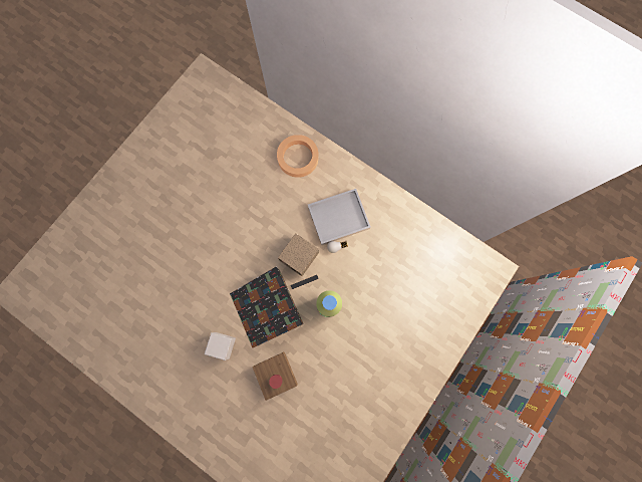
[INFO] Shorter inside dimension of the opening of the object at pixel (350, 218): 9.7 centimetres
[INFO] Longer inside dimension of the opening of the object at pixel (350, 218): 12.0 centimetres
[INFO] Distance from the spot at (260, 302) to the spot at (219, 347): 13.6 centimetres
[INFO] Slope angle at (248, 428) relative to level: 0 deg
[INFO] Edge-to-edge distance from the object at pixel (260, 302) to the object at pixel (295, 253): 1.9 centimetres
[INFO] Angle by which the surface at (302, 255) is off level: 0 deg
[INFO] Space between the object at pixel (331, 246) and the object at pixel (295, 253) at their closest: 2.2 centimetres
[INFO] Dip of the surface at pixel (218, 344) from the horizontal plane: 0 deg
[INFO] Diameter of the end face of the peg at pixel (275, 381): 2.9 centimetres
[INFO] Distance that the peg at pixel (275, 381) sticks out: 1.5 centimetres
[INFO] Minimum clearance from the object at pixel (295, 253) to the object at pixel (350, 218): 1.9 centimetres
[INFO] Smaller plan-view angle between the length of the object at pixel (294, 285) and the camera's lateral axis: 22 deg
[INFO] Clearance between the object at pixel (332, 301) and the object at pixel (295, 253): 6.6 centimetres
